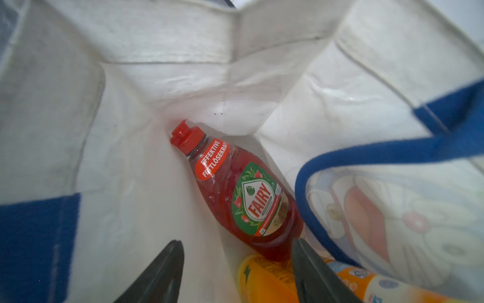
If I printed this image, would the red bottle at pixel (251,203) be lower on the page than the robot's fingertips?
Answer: No
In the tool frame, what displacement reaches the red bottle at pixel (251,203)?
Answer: Right 1.5 centimeters, down 4.9 centimeters and forward 8.6 centimeters
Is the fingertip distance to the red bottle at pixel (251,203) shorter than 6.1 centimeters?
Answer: No
